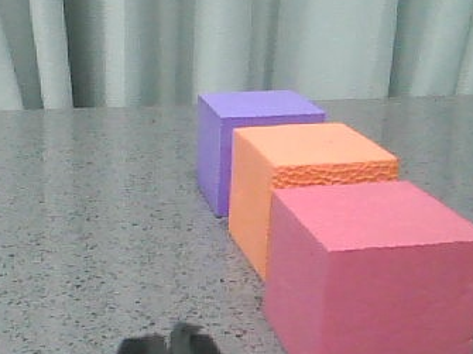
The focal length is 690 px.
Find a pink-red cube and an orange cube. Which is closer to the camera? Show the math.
Pink-red cube: at (374, 284), depth: about 23.6 cm
Orange cube: at (304, 174), depth: about 30.6 cm
Depths: 23.6 < 30.6
Closer: pink-red cube
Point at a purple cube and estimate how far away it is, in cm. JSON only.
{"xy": [257, 107], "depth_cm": 39.8}
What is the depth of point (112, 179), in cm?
46.0
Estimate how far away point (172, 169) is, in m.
0.482
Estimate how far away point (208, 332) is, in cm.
29.0
